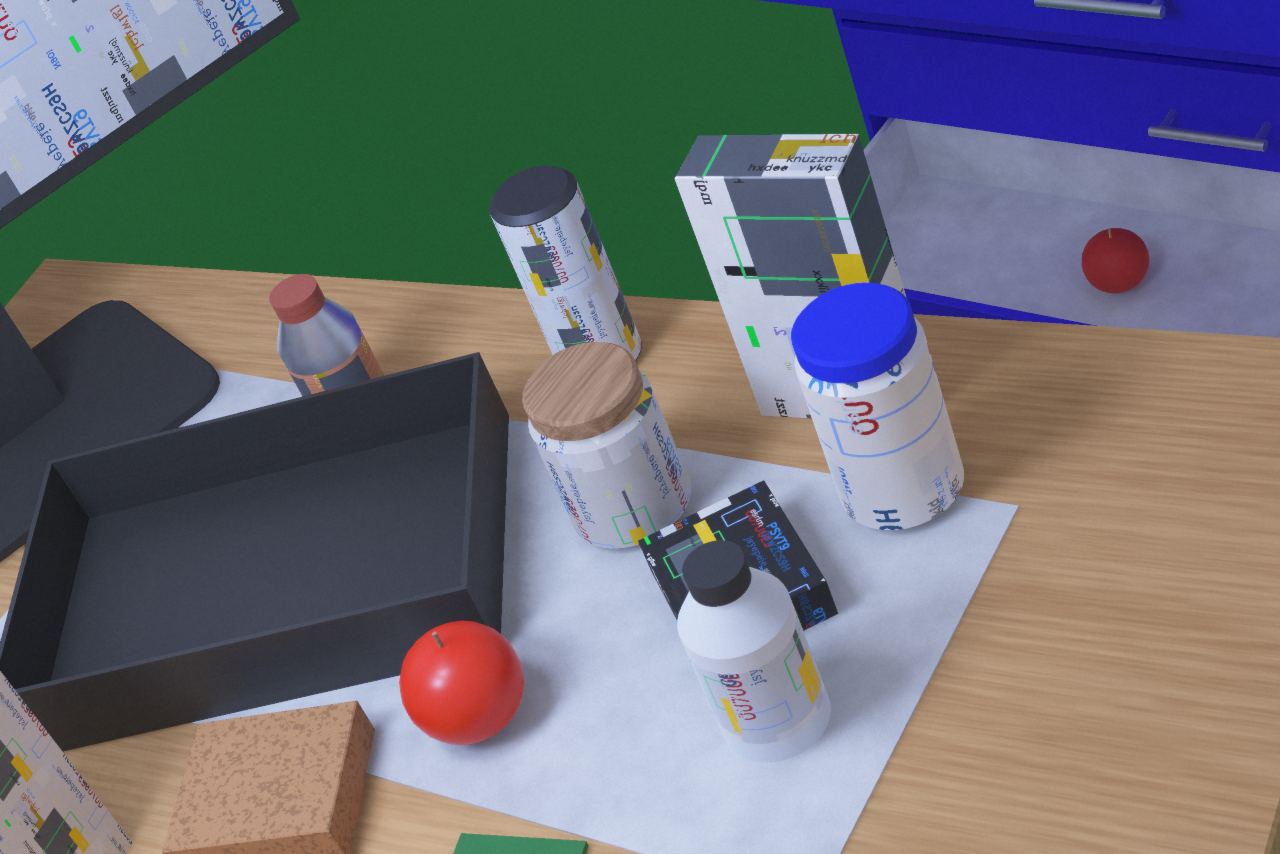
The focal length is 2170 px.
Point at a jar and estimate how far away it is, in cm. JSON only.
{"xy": [877, 406], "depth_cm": 108.3}
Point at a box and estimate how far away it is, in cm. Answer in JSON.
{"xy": [274, 783], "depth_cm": 111.7}
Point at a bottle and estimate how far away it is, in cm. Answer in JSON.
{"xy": [750, 655], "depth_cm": 101.2}
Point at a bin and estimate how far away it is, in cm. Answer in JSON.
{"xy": [260, 554], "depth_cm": 128.8}
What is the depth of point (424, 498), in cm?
128.0
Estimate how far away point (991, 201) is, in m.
2.364
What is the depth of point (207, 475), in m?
1.341
